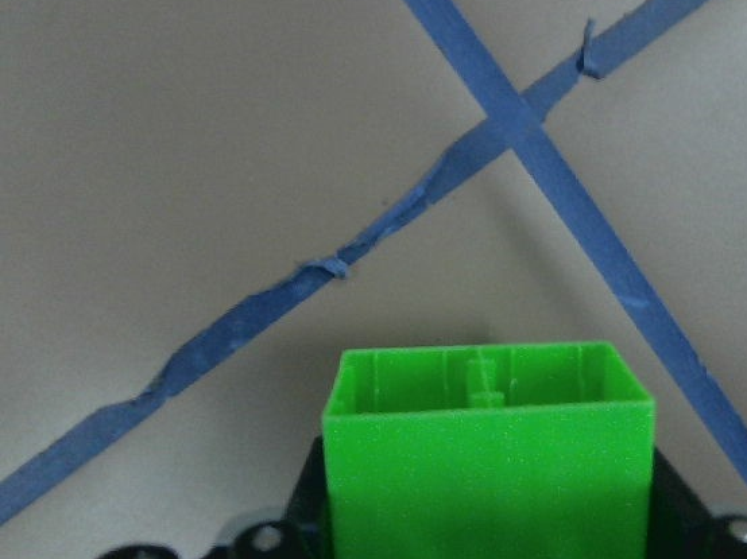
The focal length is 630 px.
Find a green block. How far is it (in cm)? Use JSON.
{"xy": [468, 453], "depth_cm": 11.7}
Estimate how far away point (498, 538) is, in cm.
12.0
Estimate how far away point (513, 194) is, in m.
0.168
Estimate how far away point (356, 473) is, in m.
0.117
